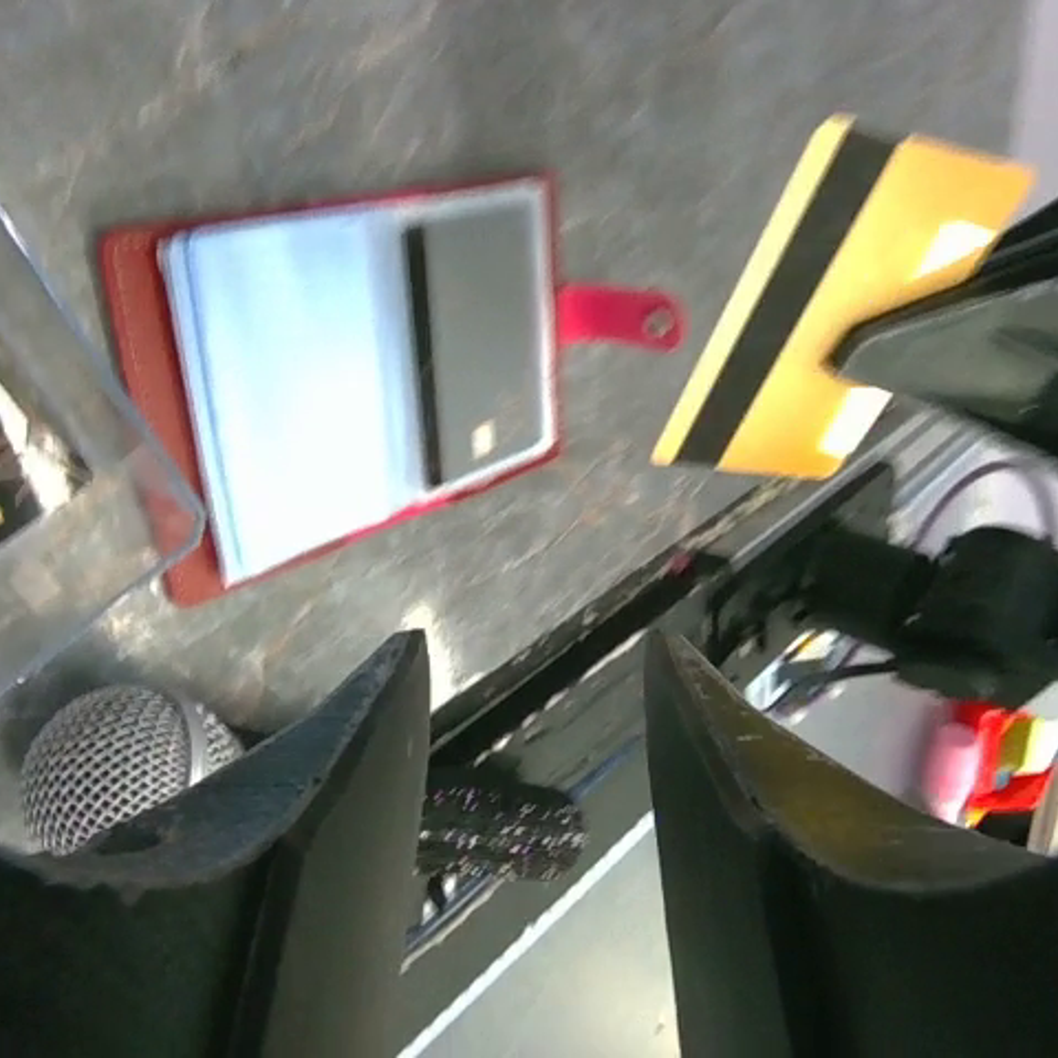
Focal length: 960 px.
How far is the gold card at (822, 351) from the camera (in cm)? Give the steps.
Physical size ≈ 8.1 cm
Edge pixels: (759, 473), (932, 140)
Apparent size = √((932 - 759)² + (473 - 140)²) = 375 px
Depth = focal length × physical size / apparent size = 960 × 8.1 / 375 = 20.7 cm
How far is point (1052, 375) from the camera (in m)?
0.221
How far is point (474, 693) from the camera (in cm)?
38.3
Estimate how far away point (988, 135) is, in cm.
59.8
